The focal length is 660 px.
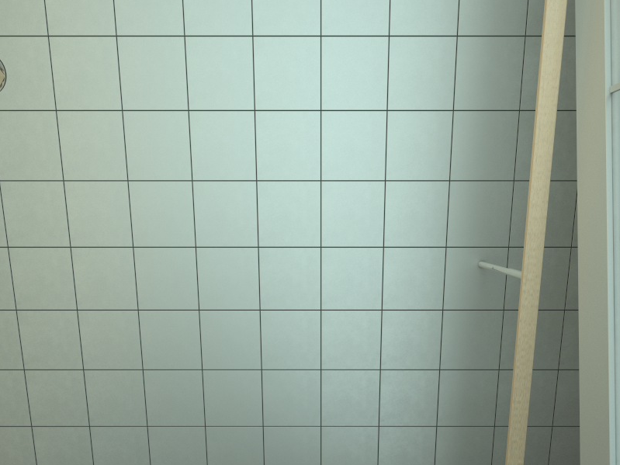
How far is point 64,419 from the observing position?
3549 mm

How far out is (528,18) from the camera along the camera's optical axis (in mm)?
3477

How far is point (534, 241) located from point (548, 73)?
1.93 ft

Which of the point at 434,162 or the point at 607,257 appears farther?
the point at 434,162

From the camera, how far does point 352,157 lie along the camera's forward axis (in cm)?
350

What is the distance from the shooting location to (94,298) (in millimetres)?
3535

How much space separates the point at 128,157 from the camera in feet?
11.5

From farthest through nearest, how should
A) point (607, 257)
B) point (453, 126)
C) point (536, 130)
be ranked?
point (453, 126)
point (536, 130)
point (607, 257)

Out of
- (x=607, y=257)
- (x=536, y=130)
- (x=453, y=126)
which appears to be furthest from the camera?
(x=453, y=126)

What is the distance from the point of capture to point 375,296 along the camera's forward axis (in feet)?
11.5

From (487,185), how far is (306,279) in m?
1.02

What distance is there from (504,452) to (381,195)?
1562mm

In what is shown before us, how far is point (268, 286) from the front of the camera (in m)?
3.52

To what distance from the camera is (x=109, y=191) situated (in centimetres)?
352

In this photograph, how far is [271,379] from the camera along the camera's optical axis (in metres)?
3.53

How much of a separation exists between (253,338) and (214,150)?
0.95m

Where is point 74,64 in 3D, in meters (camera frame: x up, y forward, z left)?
(0.77, 3.52, 1.13)

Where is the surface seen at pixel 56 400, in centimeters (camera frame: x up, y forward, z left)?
(-90, 355, 140)

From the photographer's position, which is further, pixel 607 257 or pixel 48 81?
pixel 48 81

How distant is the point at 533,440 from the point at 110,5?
306 cm

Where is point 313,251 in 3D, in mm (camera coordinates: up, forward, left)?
(-103, 3510, -20)

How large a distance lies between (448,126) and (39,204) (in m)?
2.08
